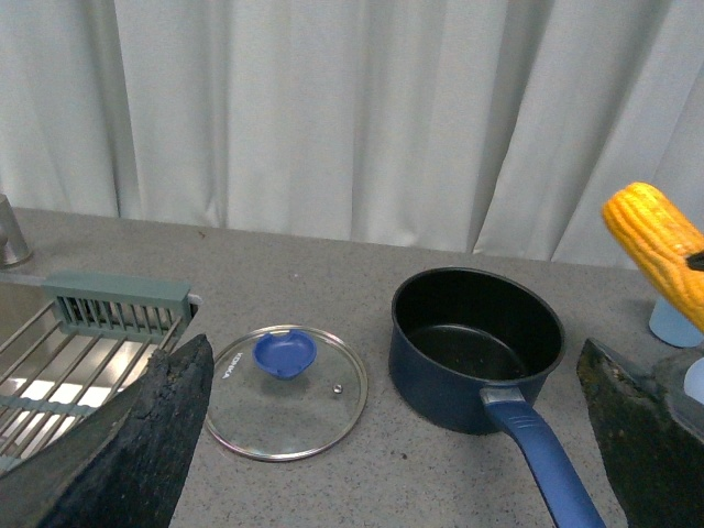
* **side shift to align with the corn (mm):** 225 to the right
* **the blue lid knob from fingertips, gripper axes (mm):** 72 to the left, 219 down and 253 forward
* **the corn forward offset from the gripper tips along the tool axis (mm):** 222
